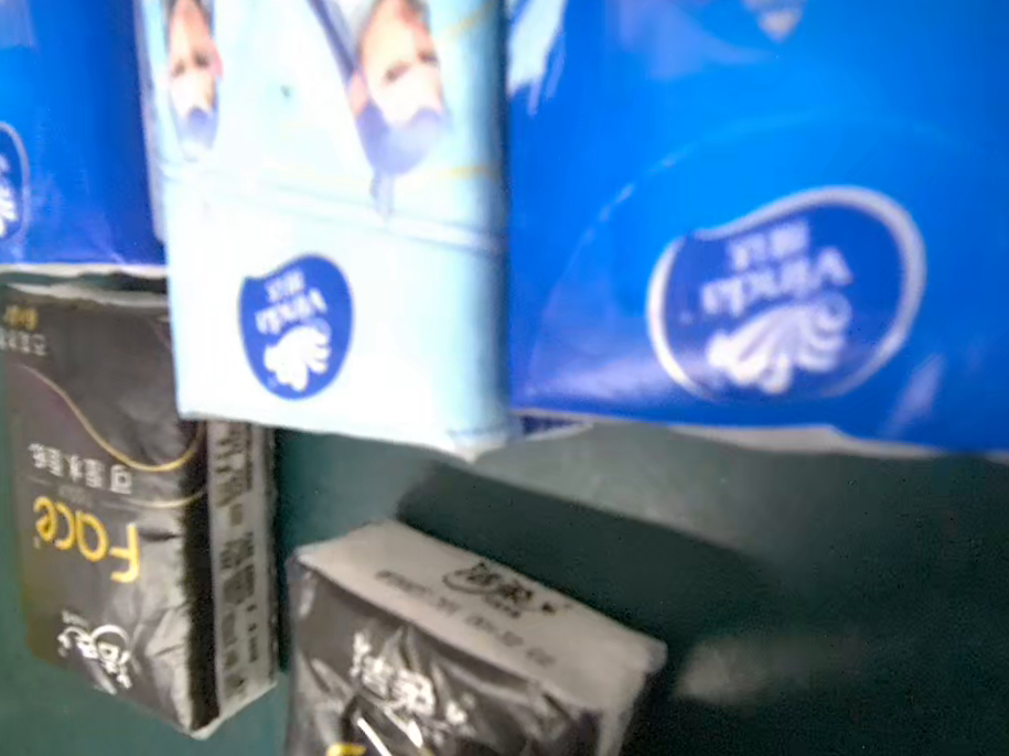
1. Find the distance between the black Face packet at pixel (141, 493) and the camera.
11.0 centimeters
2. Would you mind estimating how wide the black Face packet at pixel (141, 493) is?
4.5 centimeters
